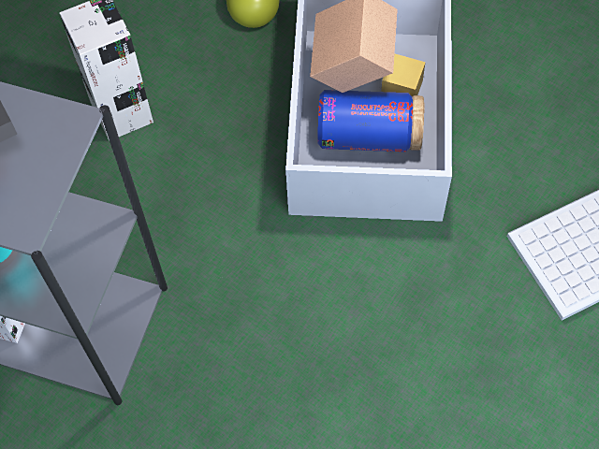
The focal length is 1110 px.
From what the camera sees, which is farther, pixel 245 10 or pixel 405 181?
pixel 245 10

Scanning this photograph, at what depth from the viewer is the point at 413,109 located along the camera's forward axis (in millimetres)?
1424

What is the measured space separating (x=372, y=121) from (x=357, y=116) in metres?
0.02

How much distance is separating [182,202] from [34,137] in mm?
456

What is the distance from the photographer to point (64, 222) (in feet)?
3.96

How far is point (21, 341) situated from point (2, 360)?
0.03 m

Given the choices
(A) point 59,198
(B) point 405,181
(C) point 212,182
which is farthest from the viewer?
(C) point 212,182

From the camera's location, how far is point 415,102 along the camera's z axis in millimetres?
1429

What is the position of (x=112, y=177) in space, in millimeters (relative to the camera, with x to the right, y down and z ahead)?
(-249, -63, 1476)

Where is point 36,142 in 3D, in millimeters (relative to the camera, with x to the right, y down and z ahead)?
(-241, -75, 1011)

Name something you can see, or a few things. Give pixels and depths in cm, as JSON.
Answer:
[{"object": "box", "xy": [354, 43], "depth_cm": 135.5}, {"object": "jar", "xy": [371, 121], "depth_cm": 141.9}]

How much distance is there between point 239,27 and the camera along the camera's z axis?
1581 mm

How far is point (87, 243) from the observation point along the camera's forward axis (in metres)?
1.20

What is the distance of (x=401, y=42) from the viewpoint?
1.56m

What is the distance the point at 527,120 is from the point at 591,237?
0.20m

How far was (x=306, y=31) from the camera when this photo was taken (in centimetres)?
155.6

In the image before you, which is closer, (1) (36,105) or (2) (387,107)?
(1) (36,105)

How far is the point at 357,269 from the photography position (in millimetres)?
1409
